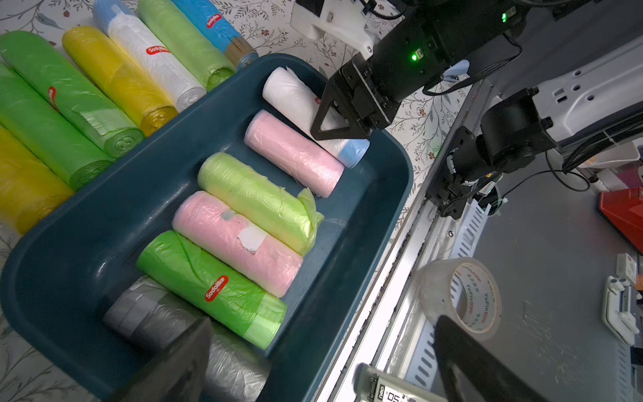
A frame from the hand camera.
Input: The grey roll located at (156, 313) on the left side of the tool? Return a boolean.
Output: true
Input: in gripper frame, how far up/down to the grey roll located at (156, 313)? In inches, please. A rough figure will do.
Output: down: 3 in
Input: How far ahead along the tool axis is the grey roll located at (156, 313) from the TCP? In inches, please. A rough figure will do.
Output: 3 in
